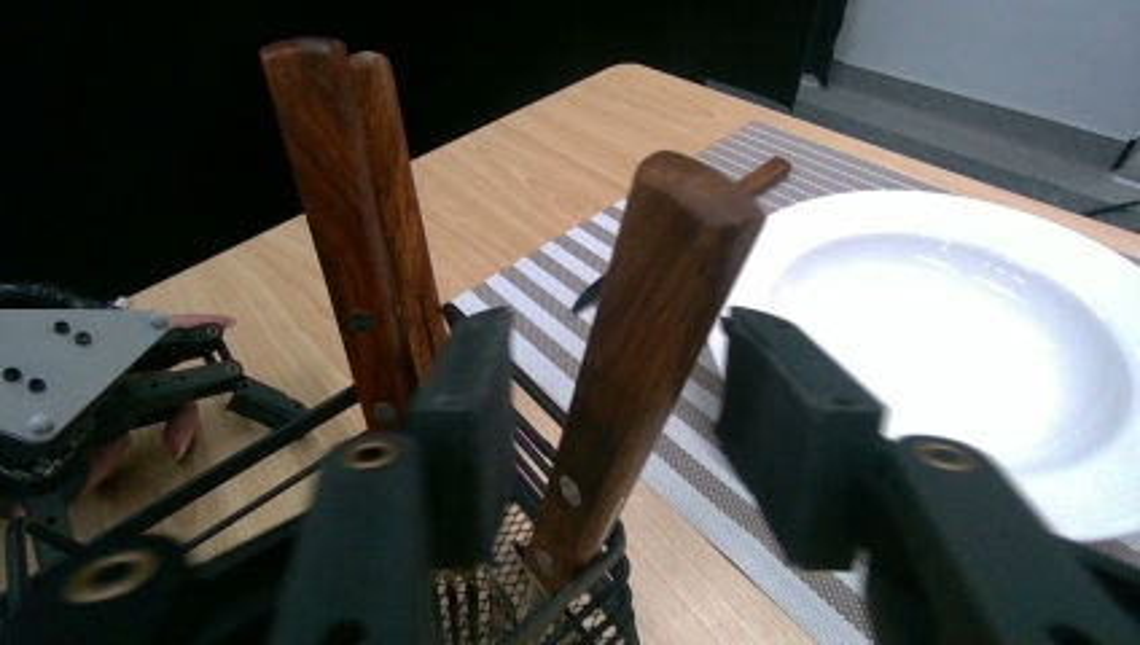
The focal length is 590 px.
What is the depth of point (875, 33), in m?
1.615
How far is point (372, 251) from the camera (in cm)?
13.8
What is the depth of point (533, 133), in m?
0.520
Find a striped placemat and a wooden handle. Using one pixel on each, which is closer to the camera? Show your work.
Striped placemat: at (689, 477), depth ≈ 27.0 cm
Wooden handle: at (307, 60), depth ≈ 11.4 cm
Depths: 11.4 < 27.0
Answer: wooden handle
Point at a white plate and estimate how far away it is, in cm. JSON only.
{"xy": [966, 302], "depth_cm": 31.2}
